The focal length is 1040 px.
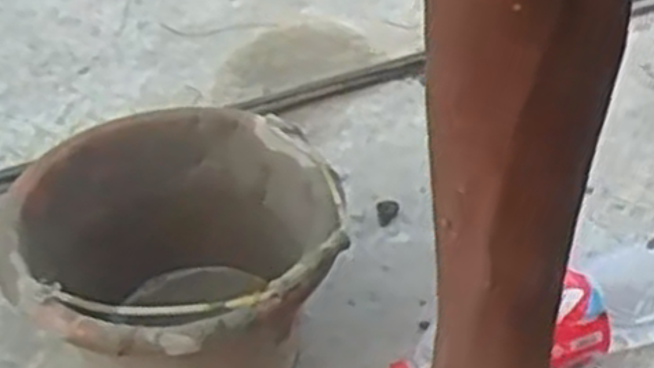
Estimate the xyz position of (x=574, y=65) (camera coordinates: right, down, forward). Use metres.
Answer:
(0.093, -0.045, 0.386)

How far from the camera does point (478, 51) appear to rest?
0.38 meters

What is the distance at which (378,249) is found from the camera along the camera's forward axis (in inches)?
43.95

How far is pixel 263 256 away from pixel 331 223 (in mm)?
238

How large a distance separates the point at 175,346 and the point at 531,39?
0.48m

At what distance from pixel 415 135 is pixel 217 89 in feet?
1.00

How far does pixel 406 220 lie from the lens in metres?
1.15

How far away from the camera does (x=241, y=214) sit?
103.3 centimetres

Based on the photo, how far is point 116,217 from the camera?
1.00 meters

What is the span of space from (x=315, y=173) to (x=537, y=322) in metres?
0.52

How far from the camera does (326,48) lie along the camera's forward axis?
1436 millimetres

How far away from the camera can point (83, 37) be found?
1544 millimetres

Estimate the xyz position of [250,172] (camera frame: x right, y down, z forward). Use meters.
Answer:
(-0.074, -0.012, 1.013)

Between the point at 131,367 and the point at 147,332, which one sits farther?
the point at 131,367

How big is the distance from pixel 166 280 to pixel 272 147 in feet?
0.70

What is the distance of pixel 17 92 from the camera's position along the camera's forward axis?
4.787ft

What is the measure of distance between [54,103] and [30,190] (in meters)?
0.51

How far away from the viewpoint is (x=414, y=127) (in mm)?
1271

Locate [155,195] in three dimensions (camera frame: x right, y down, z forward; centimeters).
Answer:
(-16.6, 1.1, 101.2)
